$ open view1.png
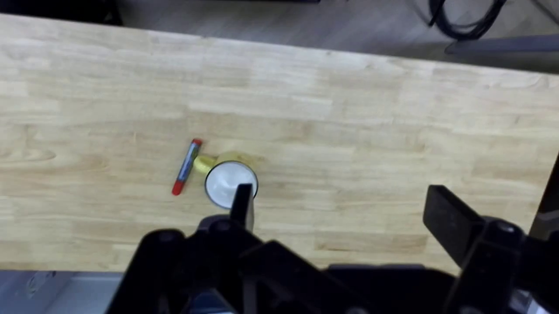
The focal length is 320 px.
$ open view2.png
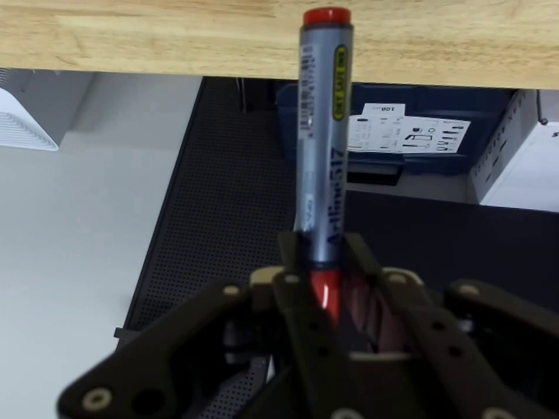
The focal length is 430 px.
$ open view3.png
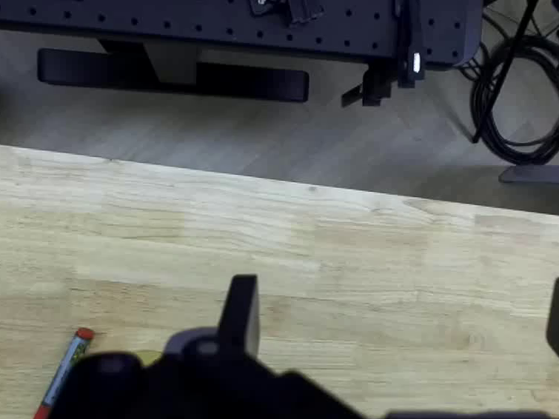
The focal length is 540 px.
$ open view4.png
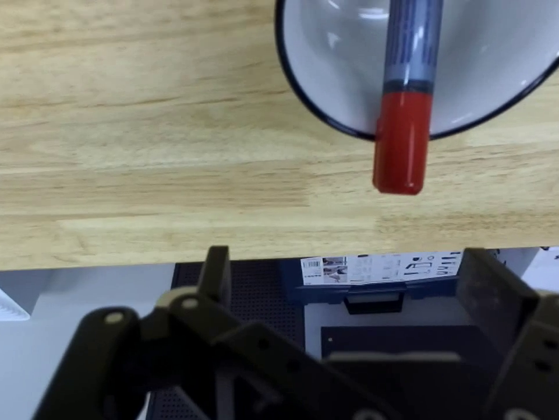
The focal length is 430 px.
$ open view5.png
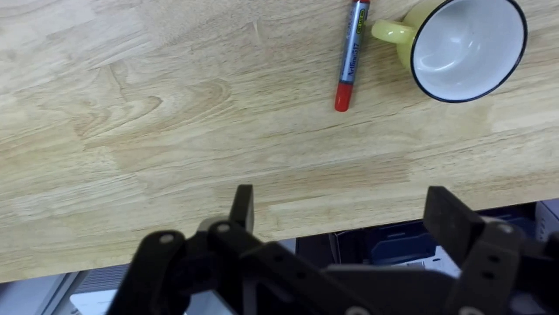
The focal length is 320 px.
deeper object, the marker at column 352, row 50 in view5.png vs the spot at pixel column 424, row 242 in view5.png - The spot at pixel column 424, row 242 in view5.png
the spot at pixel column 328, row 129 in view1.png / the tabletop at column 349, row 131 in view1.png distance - 47 millimeters
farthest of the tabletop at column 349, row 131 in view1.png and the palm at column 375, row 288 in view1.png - The tabletop
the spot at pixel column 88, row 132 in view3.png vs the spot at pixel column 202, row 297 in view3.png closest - The spot at pixel column 202, row 297 in view3.png
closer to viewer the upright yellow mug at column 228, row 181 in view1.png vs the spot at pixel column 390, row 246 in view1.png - The upright yellow mug at column 228, row 181 in view1.png
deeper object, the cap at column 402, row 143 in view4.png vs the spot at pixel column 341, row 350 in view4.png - The spot at pixel column 341, row 350 in view4.png
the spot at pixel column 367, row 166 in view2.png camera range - 937 millimeters
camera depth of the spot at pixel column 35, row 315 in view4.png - 1000 millimeters
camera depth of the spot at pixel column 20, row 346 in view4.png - 958 millimeters
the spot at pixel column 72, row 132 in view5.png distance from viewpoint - 460 millimeters
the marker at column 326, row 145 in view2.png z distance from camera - 151 millimeters
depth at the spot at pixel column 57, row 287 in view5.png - 1348 millimeters
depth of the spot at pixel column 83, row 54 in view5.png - 403 millimeters
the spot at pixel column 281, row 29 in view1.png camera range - 1338 millimeters
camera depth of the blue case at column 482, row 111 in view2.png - 737 millimeters
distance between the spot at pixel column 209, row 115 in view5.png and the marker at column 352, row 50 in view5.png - 199 millimeters
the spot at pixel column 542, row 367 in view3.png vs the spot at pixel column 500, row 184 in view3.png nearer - The spot at pixel column 542, row 367 in view3.png
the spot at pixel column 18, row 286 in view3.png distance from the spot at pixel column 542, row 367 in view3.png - 668 millimeters
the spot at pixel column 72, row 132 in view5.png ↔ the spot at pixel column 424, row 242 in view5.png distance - 760 millimeters
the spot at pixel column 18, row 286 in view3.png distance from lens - 612 millimeters
